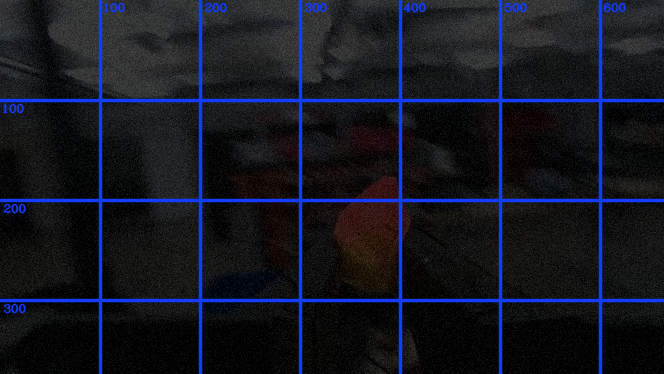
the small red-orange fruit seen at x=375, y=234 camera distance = 0.10 m
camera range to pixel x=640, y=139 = 3.80 m
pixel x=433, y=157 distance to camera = 2.43 m
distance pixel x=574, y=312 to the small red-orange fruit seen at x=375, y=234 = 2.88 m
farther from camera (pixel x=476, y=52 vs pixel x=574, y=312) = pixel x=476, y=52
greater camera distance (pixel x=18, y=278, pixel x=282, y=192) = pixel x=18, y=278
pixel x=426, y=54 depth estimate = 3.98 m
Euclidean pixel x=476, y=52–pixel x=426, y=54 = 0.62 m
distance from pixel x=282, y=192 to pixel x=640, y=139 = 4.17 m
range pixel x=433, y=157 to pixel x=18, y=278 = 4.14 m
